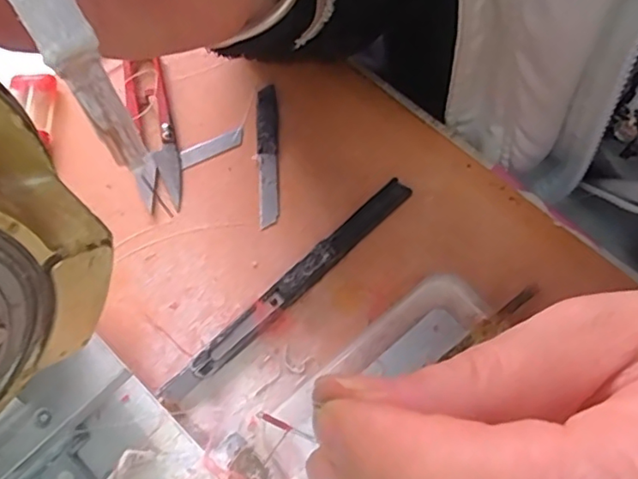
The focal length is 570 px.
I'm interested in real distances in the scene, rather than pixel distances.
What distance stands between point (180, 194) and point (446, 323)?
13.6 cm

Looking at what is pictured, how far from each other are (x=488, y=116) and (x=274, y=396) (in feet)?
0.569

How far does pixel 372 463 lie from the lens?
3.03 inches

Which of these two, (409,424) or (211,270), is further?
(211,270)

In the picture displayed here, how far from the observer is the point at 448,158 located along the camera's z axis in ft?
0.938

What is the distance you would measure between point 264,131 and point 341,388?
21.1 cm

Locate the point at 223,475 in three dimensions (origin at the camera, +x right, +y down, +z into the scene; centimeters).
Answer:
(-3.3, 8.1, 19.8)

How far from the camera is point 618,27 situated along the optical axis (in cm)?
21.5

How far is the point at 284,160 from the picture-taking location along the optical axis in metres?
0.283

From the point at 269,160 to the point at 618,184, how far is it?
0.557ft

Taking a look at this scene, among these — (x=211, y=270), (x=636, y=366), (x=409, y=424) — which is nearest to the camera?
(x=409, y=424)

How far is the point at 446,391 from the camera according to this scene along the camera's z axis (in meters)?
0.095

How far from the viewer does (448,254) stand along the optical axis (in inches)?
10.26

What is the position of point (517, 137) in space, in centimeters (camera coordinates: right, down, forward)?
(9.6, -4.9, 27.8)

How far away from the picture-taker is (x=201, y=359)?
0.234 meters

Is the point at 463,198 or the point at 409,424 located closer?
the point at 409,424

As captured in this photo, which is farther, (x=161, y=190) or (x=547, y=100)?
(x=161, y=190)

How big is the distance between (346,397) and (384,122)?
223mm

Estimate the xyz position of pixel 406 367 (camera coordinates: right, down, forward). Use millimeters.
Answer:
(36, 53, 237)

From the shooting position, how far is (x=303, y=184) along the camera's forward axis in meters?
0.279

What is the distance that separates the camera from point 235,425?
22.8 cm

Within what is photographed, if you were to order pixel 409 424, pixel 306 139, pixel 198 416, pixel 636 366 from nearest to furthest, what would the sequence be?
pixel 409 424
pixel 636 366
pixel 198 416
pixel 306 139

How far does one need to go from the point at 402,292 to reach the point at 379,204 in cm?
4.4
